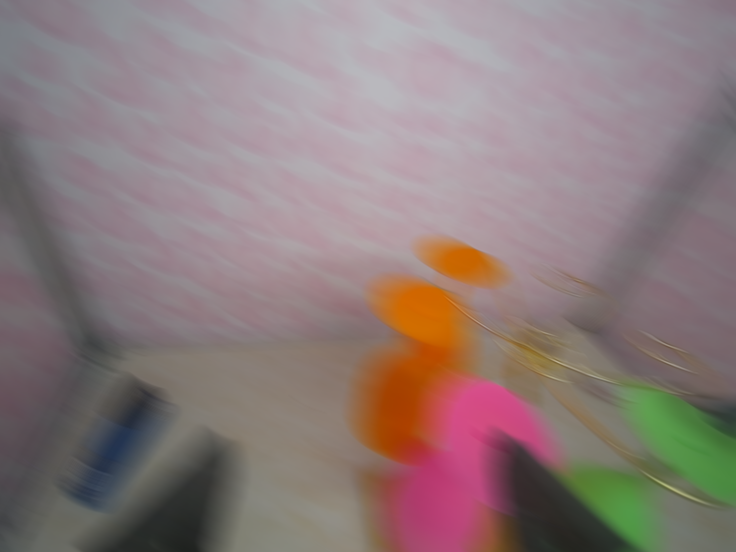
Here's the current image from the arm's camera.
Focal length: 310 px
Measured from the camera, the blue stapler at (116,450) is 42.4 centimetres away.
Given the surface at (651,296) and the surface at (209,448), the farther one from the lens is the surface at (651,296).
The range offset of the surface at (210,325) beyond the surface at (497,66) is 14.1 centimetres.
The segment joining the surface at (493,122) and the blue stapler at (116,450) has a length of 76.8 centimetres.
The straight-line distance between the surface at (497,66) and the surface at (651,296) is 64.0 centimetres.
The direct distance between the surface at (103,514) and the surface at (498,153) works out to 80.4 centimetres.
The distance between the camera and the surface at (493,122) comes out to 55.7 centimetres.
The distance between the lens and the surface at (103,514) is 39.4 centimetres.
